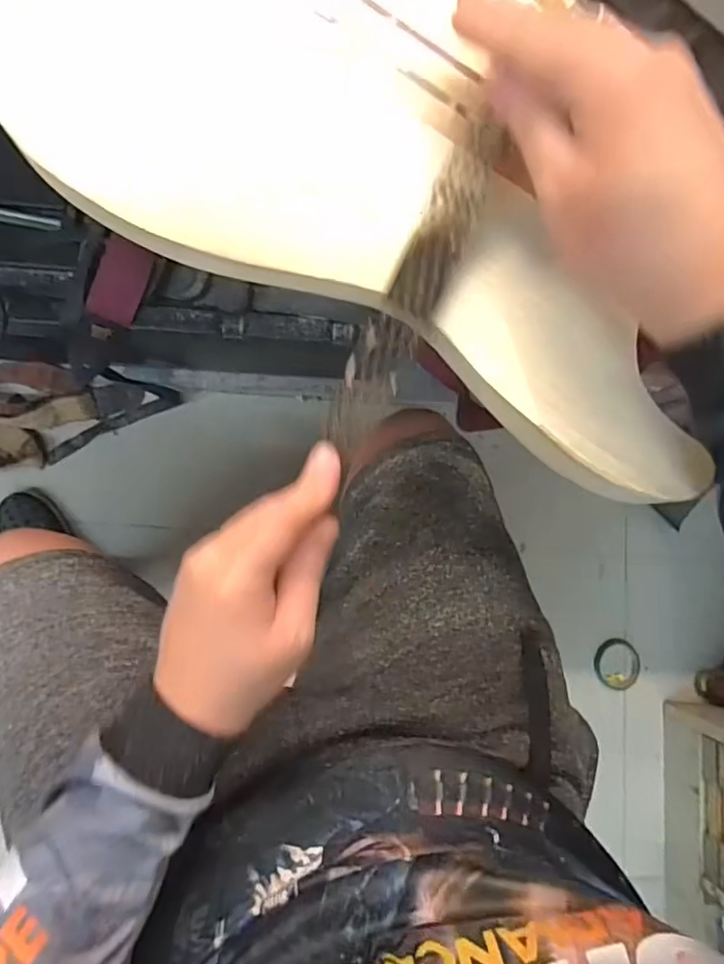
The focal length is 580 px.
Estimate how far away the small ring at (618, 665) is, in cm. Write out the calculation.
Edges: (617, 637), (617, 691)
Physical size ≈ 10.5 cm
Size in the image = 691 - 637 = 54 px
Depth = focal length * physical size / size in the image = 580 * 10.5 / 54 = 112.8 cm
